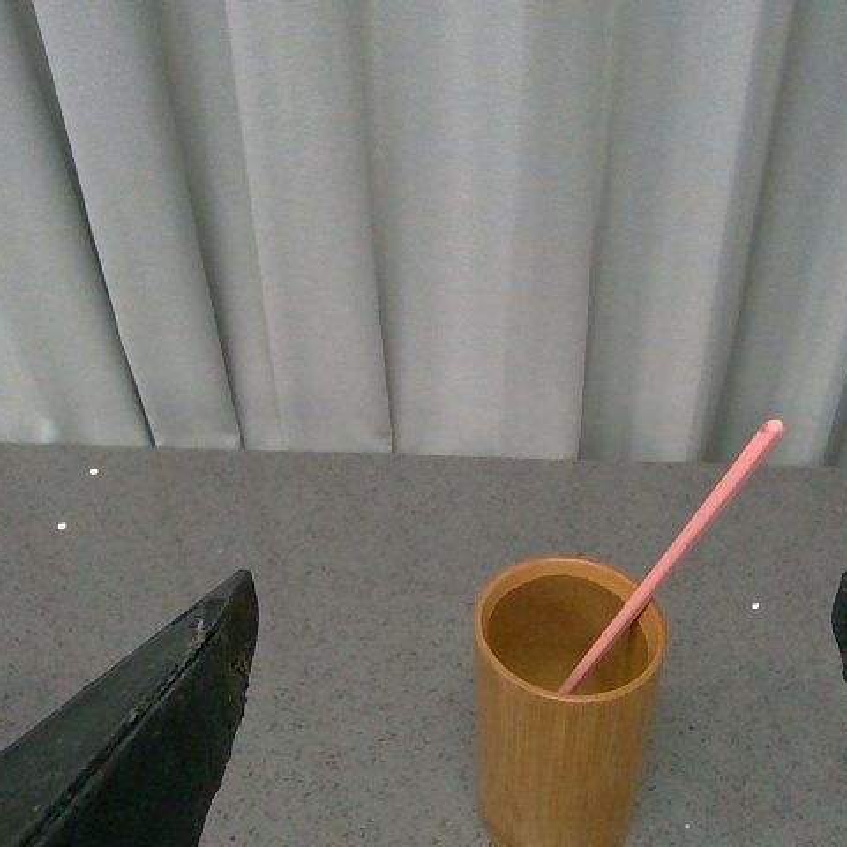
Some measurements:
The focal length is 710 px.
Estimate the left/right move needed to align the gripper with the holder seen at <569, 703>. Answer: Right by 2.8 cm
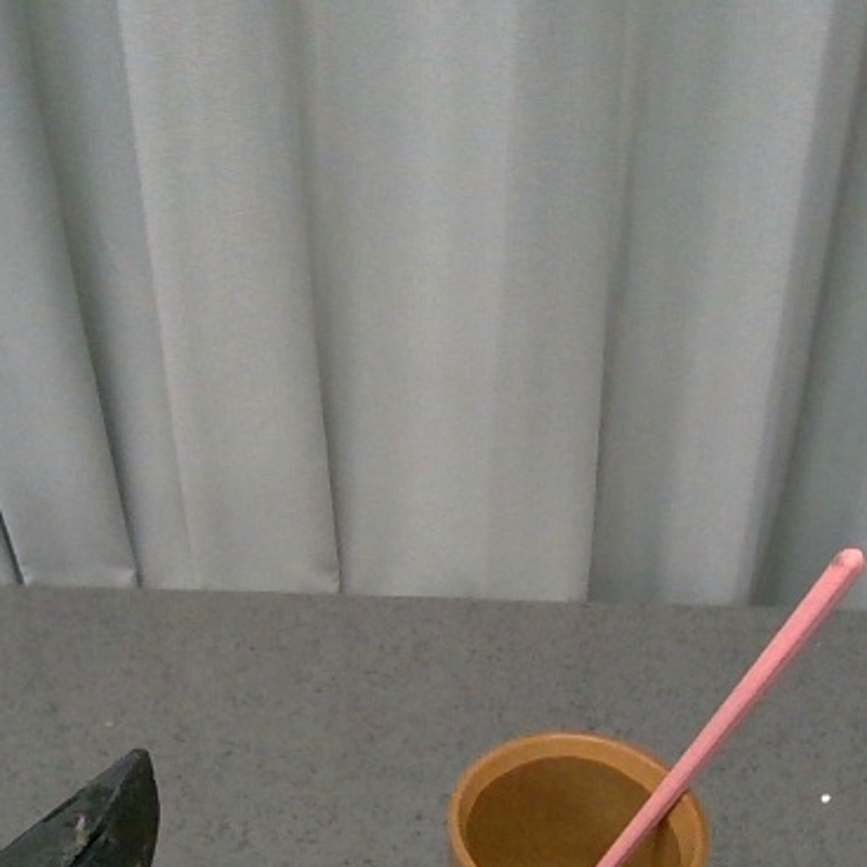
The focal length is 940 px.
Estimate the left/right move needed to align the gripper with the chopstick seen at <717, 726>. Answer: Right by 7.7 cm
